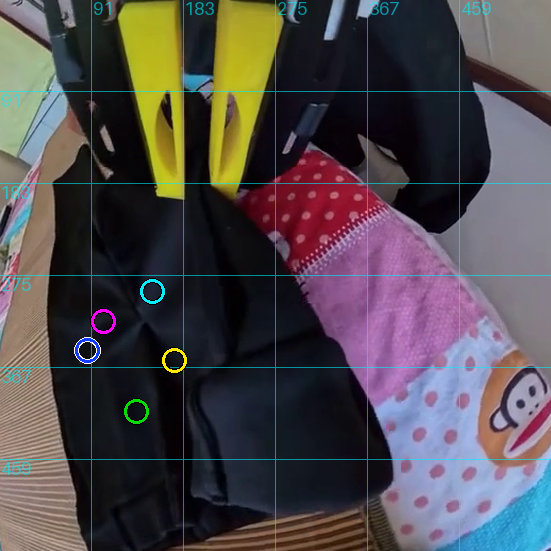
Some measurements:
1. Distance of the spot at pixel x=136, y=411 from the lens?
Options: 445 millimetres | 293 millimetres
293 millimetres
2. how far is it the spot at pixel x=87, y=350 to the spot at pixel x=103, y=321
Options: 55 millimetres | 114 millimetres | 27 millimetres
55 millimetres
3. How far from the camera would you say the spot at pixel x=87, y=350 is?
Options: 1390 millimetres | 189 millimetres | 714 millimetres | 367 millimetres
367 millimetres
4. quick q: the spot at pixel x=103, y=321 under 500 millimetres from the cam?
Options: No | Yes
Yes
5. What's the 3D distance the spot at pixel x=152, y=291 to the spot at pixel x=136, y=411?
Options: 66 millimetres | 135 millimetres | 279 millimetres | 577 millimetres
135 millimetres
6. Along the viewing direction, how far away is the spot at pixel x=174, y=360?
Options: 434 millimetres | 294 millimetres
294 millimetres
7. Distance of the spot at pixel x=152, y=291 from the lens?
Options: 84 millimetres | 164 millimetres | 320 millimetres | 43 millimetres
320 millimetres
